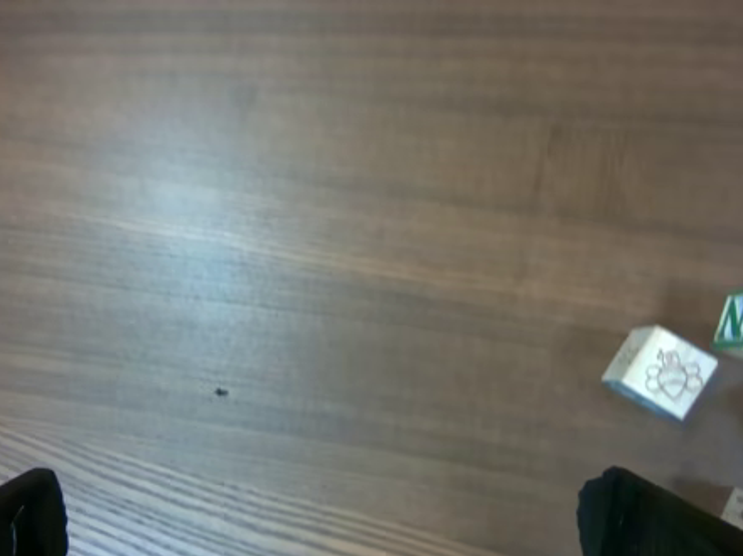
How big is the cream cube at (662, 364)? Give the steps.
Actual span ≈ 3.2 cm
Opposite edges: (640, 403), (678, 339)
Span in the image = sqrt((678 - 640)^2 + (403 - 339)^2) = 74 px
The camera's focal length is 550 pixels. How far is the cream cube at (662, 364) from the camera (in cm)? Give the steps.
Distance = focal length * actual span / span in the image = 550 * 3.2 / 74 = 23.8 cm
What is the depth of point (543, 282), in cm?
27.8
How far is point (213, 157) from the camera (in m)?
0.315
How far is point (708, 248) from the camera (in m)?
0.266
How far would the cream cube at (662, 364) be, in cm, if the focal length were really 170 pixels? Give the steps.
Distance = focal length * actual span / span in the image = 170 * 3.2 / 74 = 7.4 cm
